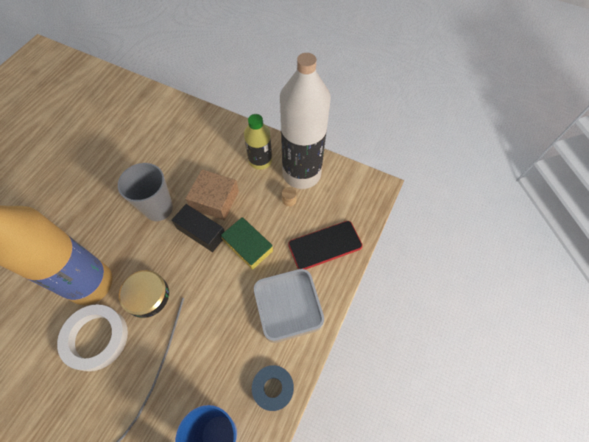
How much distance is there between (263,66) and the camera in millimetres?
2109

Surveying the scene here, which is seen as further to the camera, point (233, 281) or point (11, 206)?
point (233, 281)

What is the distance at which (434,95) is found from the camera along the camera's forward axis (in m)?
2.023

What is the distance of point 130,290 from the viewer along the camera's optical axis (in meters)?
0.707

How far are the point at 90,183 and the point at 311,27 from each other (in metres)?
1.842

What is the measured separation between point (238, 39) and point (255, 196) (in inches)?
67.11

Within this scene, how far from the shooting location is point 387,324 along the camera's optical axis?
4.879ft

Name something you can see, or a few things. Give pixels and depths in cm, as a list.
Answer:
- box (213, 194): 78.6 cm
- can (143, 294): 70.5 cm
- phone (325, 245): 77.9 cm

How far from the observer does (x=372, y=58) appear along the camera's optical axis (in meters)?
2.143

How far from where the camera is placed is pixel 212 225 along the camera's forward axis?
29.91 inches

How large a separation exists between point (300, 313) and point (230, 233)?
20.7 centimetres

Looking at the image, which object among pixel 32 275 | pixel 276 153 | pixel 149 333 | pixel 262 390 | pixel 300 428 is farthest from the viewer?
pixel 300 428

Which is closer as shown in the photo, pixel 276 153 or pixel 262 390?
pixel 262 390

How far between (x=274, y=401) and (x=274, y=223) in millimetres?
342

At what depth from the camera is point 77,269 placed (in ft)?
2.081

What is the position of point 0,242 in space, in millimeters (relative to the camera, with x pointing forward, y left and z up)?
(505, 388, -29)

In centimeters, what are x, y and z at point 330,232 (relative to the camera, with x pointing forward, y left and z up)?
(79.3, -7.6, -2.4)

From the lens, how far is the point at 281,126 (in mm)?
709
